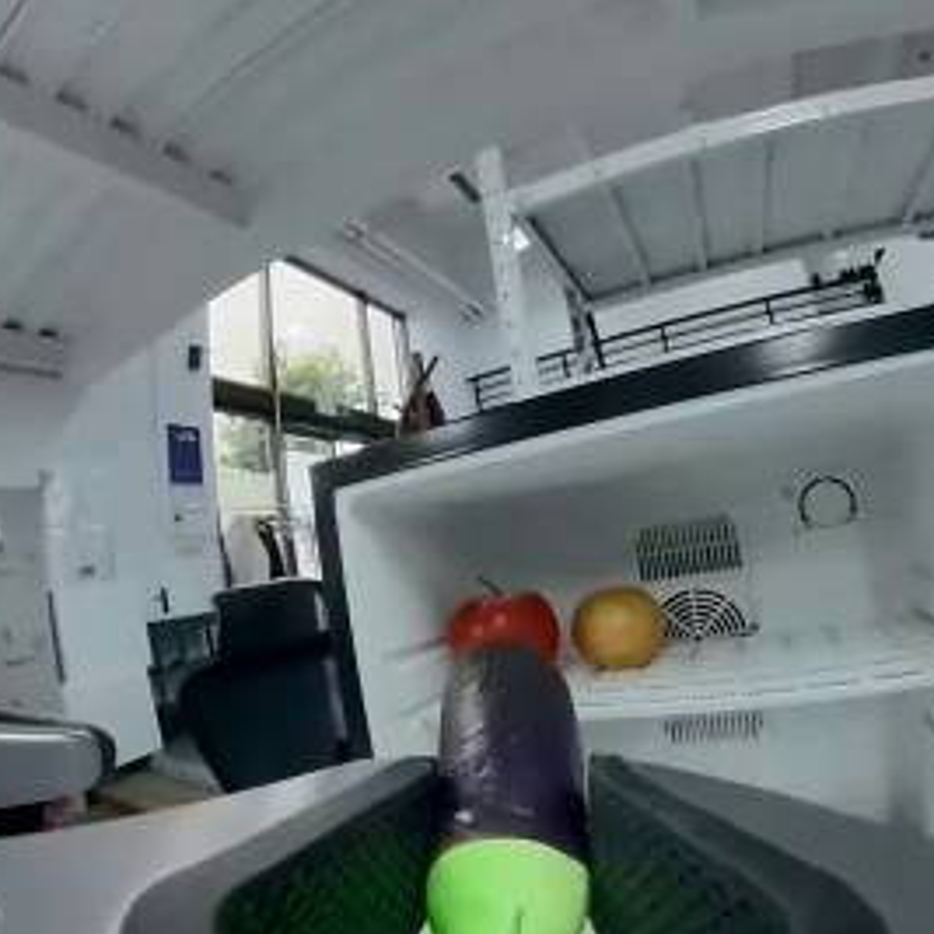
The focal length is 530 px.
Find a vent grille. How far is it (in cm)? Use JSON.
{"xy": [669, 550], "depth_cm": 44.3}
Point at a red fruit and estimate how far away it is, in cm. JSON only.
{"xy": [522, 617], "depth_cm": 35.6}
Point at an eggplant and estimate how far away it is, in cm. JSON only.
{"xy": [505, 886], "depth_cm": 8.6}
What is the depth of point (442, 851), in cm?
9.5
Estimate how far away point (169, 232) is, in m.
2.044
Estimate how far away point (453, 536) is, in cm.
41.3
